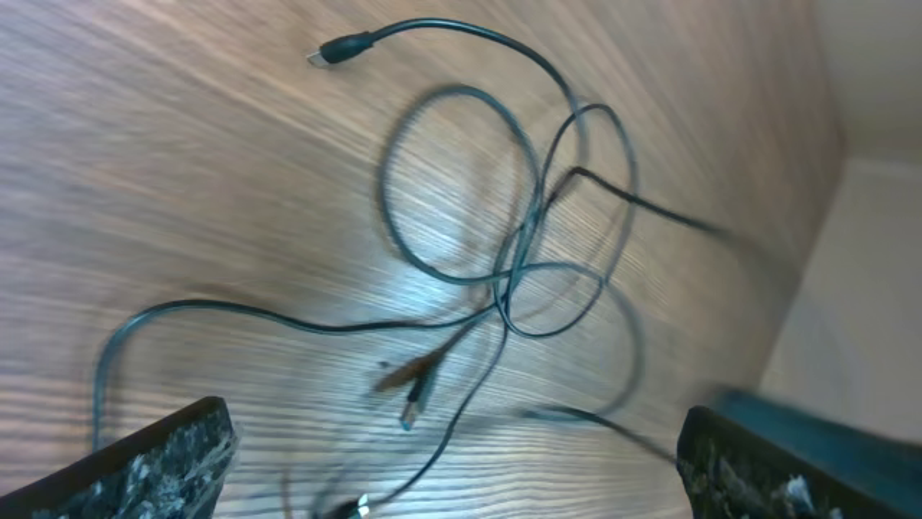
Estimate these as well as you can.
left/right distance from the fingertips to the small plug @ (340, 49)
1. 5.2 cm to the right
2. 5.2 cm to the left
2
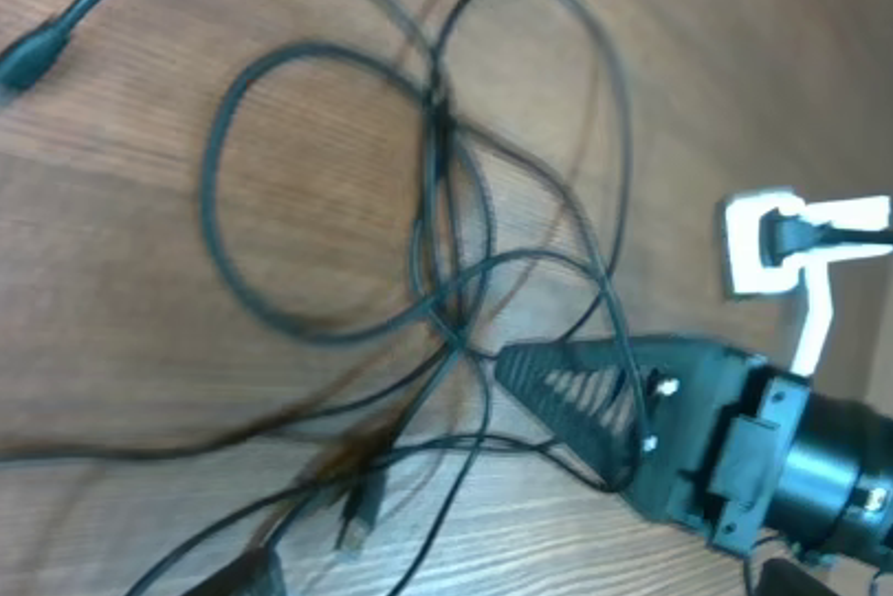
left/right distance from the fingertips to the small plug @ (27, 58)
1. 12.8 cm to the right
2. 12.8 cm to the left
2
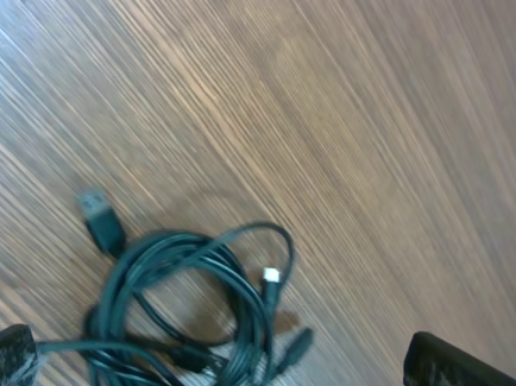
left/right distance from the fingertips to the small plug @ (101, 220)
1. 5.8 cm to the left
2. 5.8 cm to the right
1
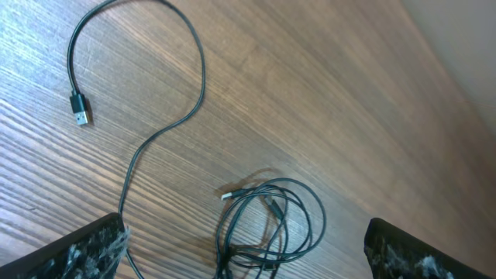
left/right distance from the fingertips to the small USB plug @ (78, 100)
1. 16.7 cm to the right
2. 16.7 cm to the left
2
